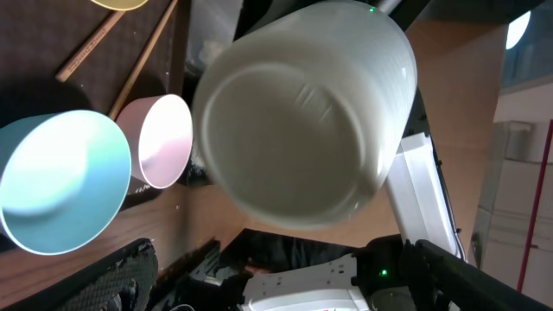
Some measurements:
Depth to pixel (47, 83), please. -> It's 23.9 cm away.
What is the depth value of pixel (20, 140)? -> Depth: 18.6 cm.
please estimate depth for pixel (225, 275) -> Its depth is about 70.9 cm.
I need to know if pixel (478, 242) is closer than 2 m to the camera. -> No.
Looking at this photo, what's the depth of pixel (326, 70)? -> Roughly 6.4 cm from the viewpoint.
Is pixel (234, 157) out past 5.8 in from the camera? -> No.
